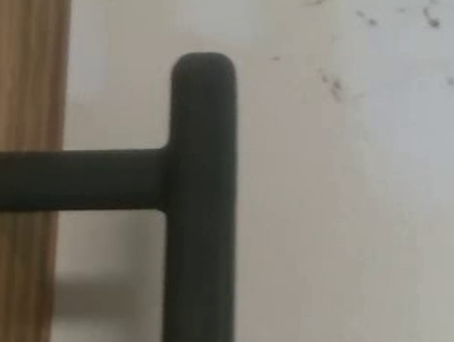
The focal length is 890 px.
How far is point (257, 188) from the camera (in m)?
0.260
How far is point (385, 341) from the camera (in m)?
0.244
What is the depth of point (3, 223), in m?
0.211
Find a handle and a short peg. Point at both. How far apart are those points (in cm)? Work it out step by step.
Handle: pixel (199, 308), depth ≈ 17.7 cm
Short peg: pixel (76, 179), depth ≈ 19.4 cm
Offset in the image plane ≈ 3.8 cm
Depth offset = 19.4 - 17.7 = 1.7 cm
Distance = sqrt(offset in the image plane^2 + depth offset^2) = sqrt(3.8^2 + 1.7^2) = 4.2 cm
